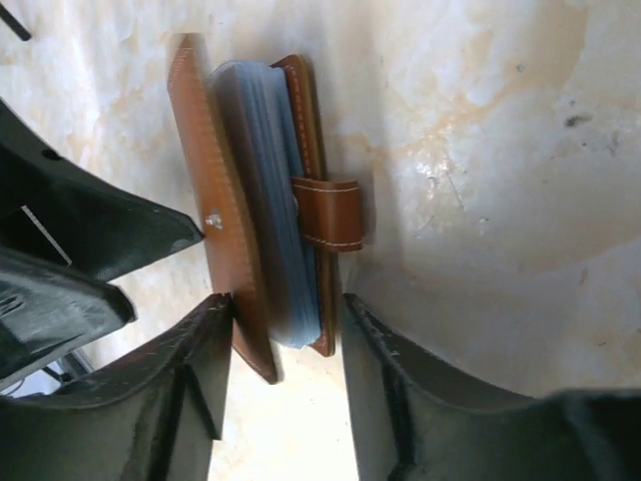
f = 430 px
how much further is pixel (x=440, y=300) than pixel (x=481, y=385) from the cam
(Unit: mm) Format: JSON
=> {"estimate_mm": 50}
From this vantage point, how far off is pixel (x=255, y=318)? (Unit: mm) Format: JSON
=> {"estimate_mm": 138}
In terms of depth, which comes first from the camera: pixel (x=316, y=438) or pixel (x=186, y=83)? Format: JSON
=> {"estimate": "pixel (x=186, y=83)"}
